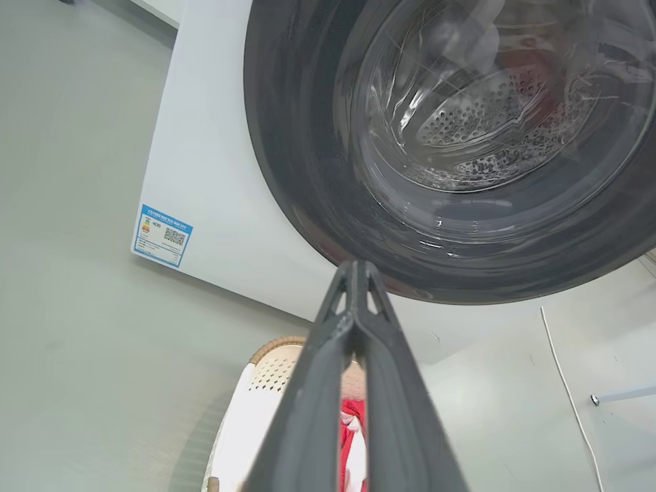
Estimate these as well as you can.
what's the real distance the spot at column 141, row 424 to the spot at column 623, row 188
Answer:
66 centimetres
What is the true 3D distance from the spot at column 537, row 286 to the spot at column 203, row 370?
Answer:
52 centimetres
does the spot at column 482, row 308 exceed 35 centimetres in distance from the camera
Reply YES or NO.
Answer:
YES
